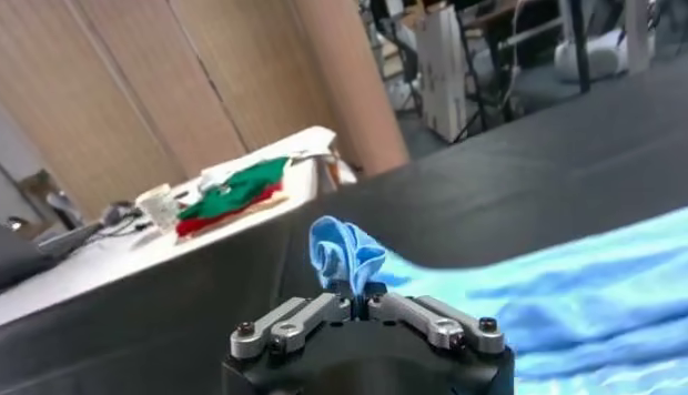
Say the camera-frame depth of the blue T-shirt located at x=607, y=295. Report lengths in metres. 0.234 m
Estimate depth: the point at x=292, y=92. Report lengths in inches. 69.3 in
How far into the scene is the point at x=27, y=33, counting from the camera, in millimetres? 1555 mm
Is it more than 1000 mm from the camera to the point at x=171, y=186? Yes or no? yes
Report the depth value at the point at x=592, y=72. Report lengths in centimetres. 252.8 cm
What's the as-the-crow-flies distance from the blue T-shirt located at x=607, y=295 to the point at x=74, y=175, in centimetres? 213.9 cm
